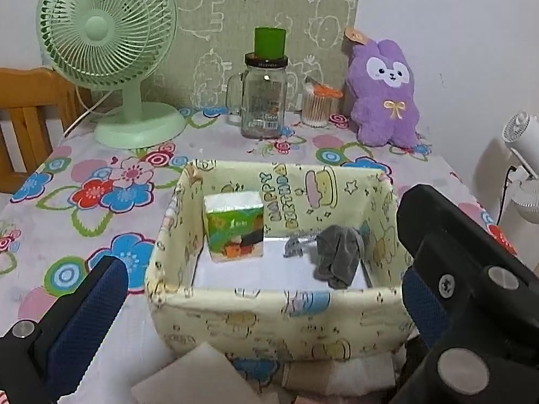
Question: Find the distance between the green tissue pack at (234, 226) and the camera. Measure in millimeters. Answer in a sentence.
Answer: The range from the camera to the green tissue pack at (234, 226) is 294 mm.

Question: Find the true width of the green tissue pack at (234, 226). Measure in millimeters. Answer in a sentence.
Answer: The green tissue pack at (234, 226) is approximately 53 mm in width.

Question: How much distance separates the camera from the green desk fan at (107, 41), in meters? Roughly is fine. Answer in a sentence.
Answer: Along the camera's viewing axis, the green desk fan at (107, 41) is 0.39 m out.

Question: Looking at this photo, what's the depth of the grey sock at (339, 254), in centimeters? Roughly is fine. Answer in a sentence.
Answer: The camera sees the grey sock at (339, 254) at a depth of 28 cm.

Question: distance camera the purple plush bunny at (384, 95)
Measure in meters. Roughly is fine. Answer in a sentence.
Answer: The distance between the lens and the purple plush bunny at (384, 95) is 0.56 m.

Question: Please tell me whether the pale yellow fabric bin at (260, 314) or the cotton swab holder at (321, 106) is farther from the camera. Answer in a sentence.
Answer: Ranking the pale yellow fabric bin at (260, 314) and the cotton swab holder at (321, 106) by depth, the farther comes out as the cotton swab holder.

